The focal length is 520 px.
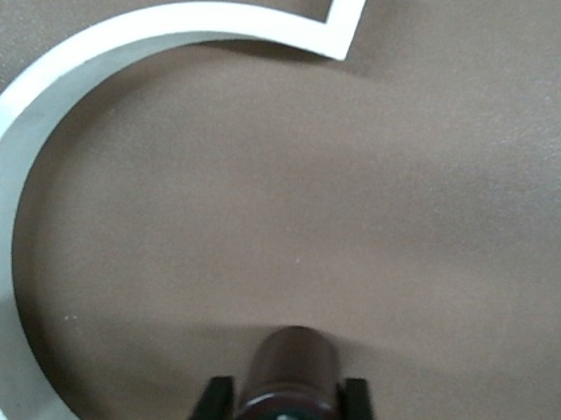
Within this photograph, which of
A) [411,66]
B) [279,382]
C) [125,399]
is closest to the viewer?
[279,382]

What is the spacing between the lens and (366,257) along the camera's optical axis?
0.16 meters

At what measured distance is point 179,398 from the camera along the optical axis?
16.9cm

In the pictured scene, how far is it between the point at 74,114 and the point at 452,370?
0.466ft

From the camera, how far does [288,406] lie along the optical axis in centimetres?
12.5

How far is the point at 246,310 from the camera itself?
0.16 m

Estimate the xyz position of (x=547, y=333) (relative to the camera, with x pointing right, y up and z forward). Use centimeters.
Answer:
(8.7, -4.0, 15.9)

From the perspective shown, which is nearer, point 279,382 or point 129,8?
point 279,382

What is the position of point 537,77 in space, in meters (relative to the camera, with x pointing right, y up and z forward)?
(0.076, 0.039, 0.148)

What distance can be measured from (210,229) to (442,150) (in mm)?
75

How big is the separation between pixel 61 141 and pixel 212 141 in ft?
0.15

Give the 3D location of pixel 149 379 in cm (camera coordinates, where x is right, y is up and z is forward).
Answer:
(-4.3, -5.6, 16.9)

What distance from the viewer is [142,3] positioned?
0.15 metres

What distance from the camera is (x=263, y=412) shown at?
125 millimetres

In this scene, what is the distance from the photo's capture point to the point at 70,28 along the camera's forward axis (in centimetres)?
15.4

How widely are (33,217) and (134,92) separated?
0.163 feet

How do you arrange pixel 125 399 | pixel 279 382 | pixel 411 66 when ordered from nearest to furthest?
pixel 279 382 < pixel 411 66 < pixel 125 399

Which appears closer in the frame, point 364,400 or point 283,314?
point 364,400

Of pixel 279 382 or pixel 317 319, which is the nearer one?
pixel 279 382

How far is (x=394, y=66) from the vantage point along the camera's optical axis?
0.491ft

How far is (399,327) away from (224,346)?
0.06 m

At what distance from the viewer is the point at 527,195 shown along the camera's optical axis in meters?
0.15

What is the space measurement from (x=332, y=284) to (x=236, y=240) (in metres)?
0.03
